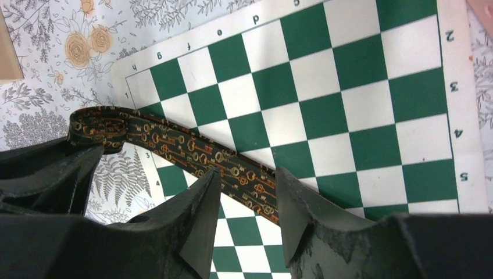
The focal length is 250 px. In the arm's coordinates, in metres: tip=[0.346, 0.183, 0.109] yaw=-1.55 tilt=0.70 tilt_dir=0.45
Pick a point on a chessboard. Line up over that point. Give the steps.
Chessboard: at (324, 84)
Going straight down, the gripper lands at: (284, 136)
Error right in the image ~ 0.034 m
Error up in the image ~ 0.049 m
Image right, in the arm's axes = (cos(yaw), sin(yaw)) = (cos(-1.55), sin(-1.55)) = (0.021, -1.000)
Image up, in the arm's axes = (-sin(yaw), cos(yaw)) = (1.000, 0.021)
Move = error right * image right + error up * image up = 0.034 * (0.021, -1.000) + 0.049 * (1.000, 0.021) = (0.050, -0.033) m
Target = tip + move = (0.346, 0.183) + (0.050, -0.033) = (0.396, 0.150) m
Distance to move = sqrt(0.050**2 + (-0.033)**2) = 0.060 m
Lined up to begin with (within 0.02 m)? 0.060 >= 0.02, so no
